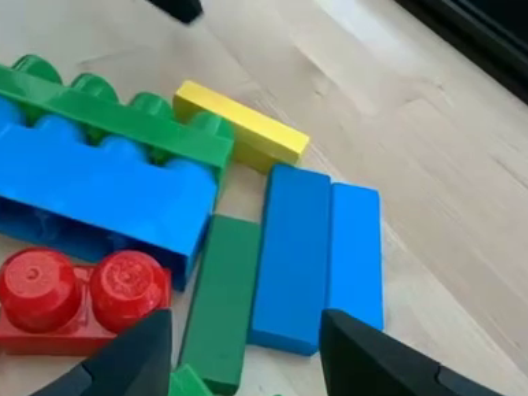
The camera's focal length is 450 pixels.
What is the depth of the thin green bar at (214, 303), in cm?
18.0
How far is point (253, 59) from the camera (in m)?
0.287
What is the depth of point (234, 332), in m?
0.173
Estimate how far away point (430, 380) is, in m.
0.069
